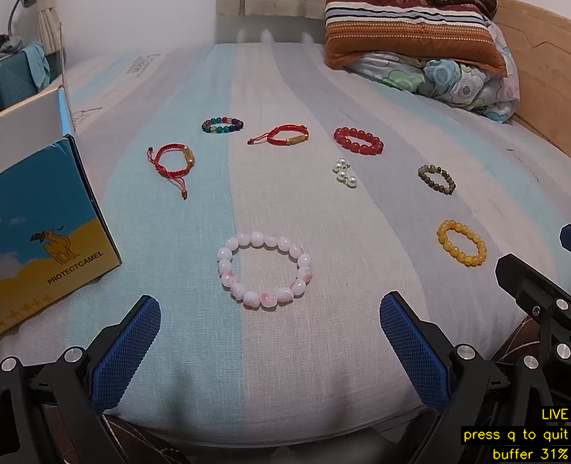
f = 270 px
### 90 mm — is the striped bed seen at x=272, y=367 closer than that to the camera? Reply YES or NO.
NO

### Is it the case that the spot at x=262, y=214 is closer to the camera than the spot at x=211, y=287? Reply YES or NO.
NO

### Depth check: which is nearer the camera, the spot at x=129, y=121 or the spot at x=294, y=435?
The closer one is the spot at x=294, y=435.

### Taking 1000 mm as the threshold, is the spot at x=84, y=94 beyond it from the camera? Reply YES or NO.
NO

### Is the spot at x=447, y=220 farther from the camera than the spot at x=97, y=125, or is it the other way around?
The spot at x=97, y=125 sits farther back.

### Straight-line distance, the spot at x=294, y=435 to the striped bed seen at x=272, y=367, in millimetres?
Roughly 53 mm.

